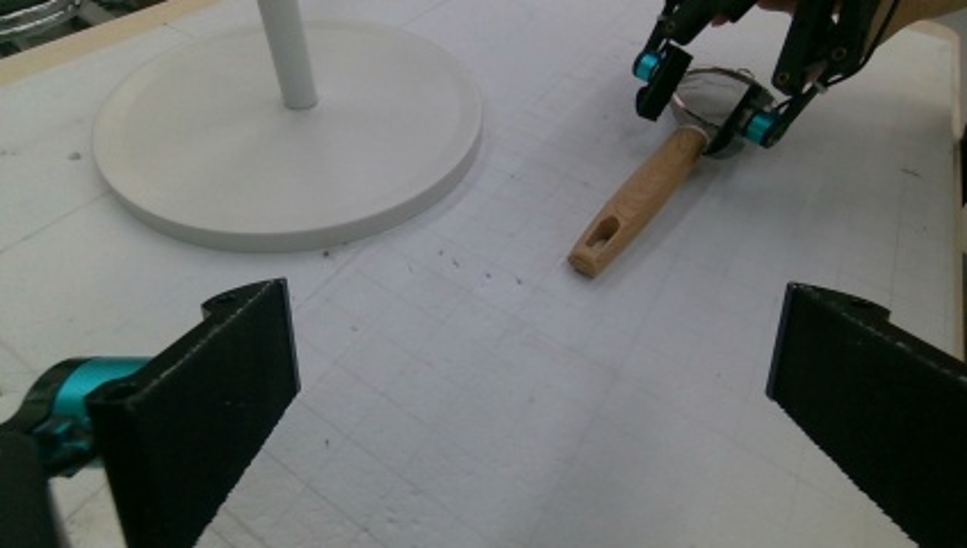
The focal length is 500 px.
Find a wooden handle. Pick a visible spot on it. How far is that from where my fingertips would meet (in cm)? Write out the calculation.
Where the fingertips would meet: pixel (525, 306), depth ≈ 11.4 cm
Wooden handle: pixel (646, 190), depth ≈ 24.8 cm
Ahead = object depth - fingertip depth = 24.8 - 11.4 = 13.4 cm
Right of the fingertips ≈ 7.2 cm
Down from the fingertips ≈ -4.9 cm
Total distance = √(ahead² + right² + down²) = √(13.4² + 7.2² + (-4.9)²) = 16.0 cm
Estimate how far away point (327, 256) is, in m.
0.229
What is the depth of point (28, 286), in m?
0.207
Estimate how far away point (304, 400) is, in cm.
18.4
